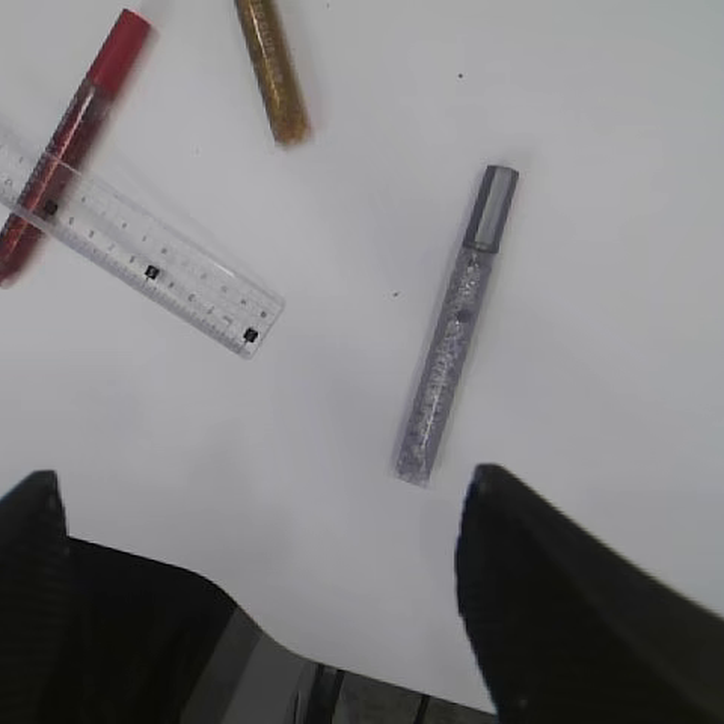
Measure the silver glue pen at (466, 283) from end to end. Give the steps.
Physical span ≈ 12.9 cm
Opposite edges: (407, 482), (502, 167)
Span in pixels = √((502 - 407)² + (482 - 167)²) = 329 px
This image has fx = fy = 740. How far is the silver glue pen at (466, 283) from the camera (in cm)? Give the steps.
Distance from the camera = focal length · physical span / span in pixels = 740 · 12.9 / 329 = 29.0 cm
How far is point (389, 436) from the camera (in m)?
0.310
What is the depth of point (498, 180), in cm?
28.1
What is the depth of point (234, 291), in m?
0.313
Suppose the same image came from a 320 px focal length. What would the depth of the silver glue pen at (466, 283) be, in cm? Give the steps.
Distance from the camera = focal length · physical span / span in pixels = 320 · 12.9 / 329 = 12.5 cm
